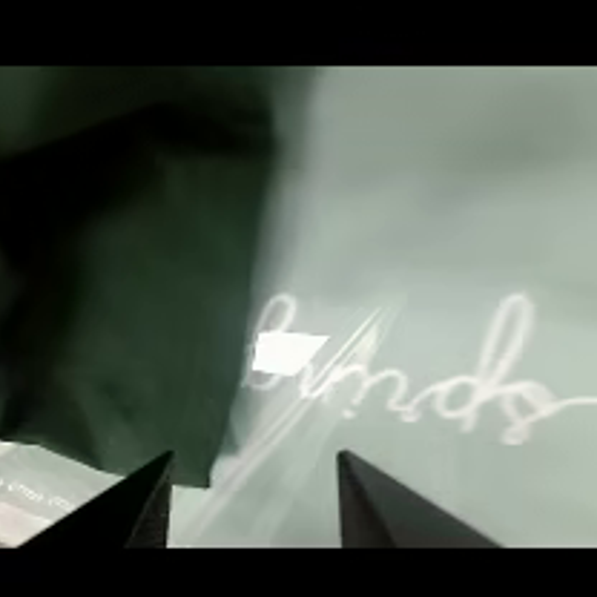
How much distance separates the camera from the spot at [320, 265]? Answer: It's roughly 7.8 in from the lens.
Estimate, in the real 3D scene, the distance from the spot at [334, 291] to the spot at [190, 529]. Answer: Somewhere around 6.9 in.
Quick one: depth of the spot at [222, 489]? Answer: Estimated at 11.1 in.
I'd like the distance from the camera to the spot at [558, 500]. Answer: It's roughly 7.8 in from the lens.
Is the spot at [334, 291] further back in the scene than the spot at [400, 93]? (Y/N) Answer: Y
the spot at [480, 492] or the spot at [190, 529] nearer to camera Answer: The spot at [480, 492] is closest.
